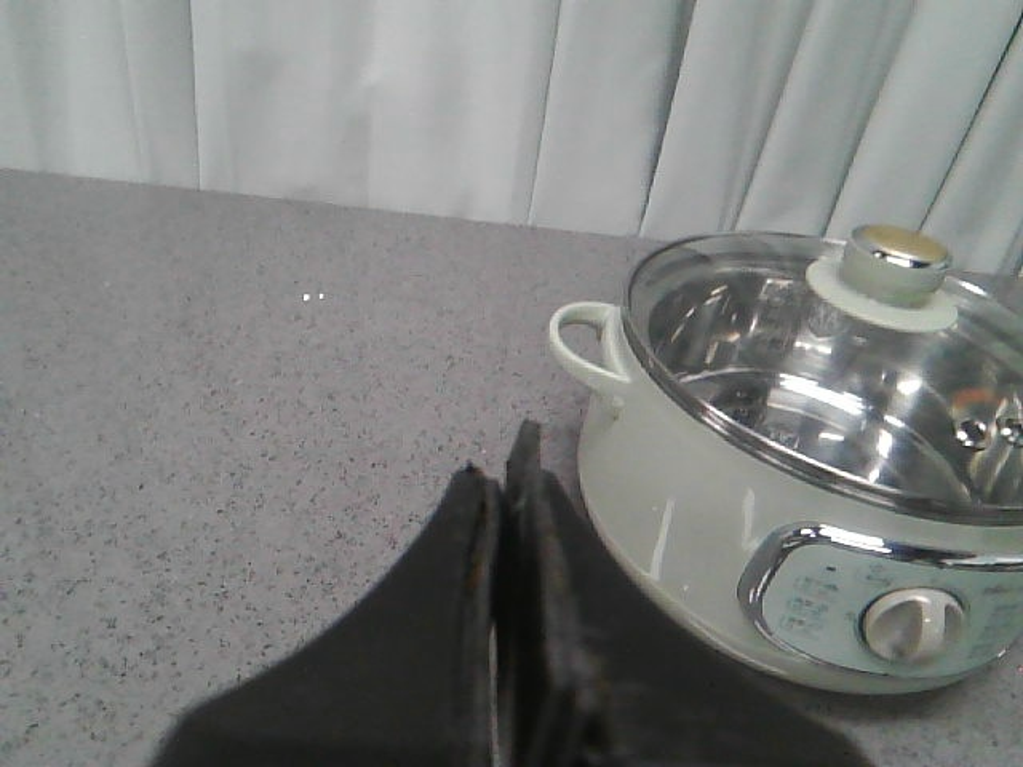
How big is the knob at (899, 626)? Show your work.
True span ~ 3.9 cm
Edges: (862, 626), (963, 626)
Apparent span = 963 - 862 = 101 px
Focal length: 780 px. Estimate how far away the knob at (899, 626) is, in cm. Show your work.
Depth = focal length * true span / apparent span = 780 * 3.9 / 101 = 30.1 cm
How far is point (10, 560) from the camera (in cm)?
39.1
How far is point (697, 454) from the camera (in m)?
0.338
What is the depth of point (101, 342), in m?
0.543
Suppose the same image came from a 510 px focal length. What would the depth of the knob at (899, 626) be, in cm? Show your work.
Depth = focal length * true span / apparent span = 510 * 3.9 / 101 = 19.7 cm
